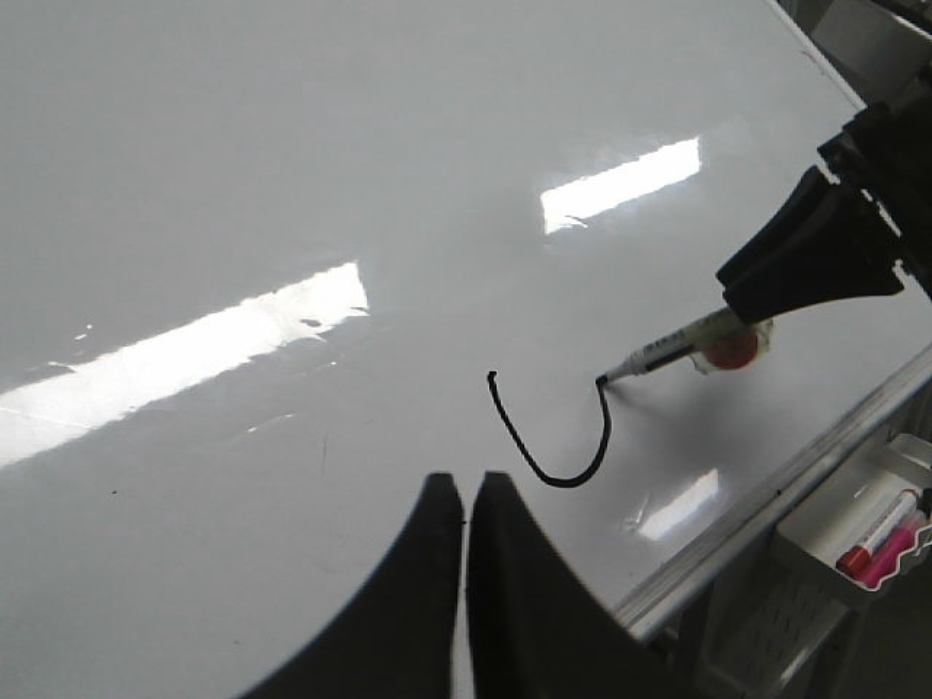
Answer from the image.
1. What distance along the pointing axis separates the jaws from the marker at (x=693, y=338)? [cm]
24.2cm
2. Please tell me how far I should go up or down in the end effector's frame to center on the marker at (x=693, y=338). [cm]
down: 6.6cm
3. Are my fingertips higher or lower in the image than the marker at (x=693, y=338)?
lower
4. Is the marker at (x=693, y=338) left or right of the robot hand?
right
